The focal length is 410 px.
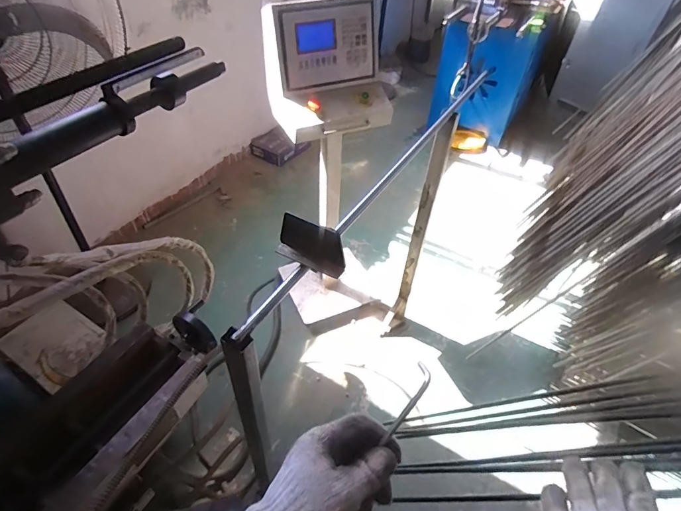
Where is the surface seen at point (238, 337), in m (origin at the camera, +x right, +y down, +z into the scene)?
(-0.159, 0.126, 0.622)

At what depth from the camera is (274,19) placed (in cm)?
117.7

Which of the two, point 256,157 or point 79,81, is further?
point 256,157

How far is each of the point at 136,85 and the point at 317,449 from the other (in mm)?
704

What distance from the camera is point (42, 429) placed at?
0.931m

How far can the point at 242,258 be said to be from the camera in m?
2.150

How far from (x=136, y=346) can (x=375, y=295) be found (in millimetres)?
1156

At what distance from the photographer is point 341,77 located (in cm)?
133.8

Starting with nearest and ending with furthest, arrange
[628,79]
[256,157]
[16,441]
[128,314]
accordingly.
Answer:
1. [16,441]
2. [128,314]
3. [628,79]
4. [256,157]

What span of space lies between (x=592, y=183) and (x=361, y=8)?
96.2 cm

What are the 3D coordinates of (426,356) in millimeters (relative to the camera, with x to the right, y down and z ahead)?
(362, 429, 1767)

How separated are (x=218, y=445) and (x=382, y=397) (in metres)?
0.658

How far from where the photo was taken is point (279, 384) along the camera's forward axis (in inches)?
70.48

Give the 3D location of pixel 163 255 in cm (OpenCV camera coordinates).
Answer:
(-54.4, 0.0, 120.7)

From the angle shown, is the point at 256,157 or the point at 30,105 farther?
the point at 256,157

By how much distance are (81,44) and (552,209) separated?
170.1cm

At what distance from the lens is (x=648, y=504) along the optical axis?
38.9 cm

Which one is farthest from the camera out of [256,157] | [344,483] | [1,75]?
[256,157]

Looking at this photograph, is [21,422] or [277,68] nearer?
[21,422]

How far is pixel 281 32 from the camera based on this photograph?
1191mm

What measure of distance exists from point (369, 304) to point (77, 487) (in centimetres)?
132.7

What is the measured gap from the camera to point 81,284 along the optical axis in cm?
100.9

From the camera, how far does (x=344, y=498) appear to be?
0.334 meters
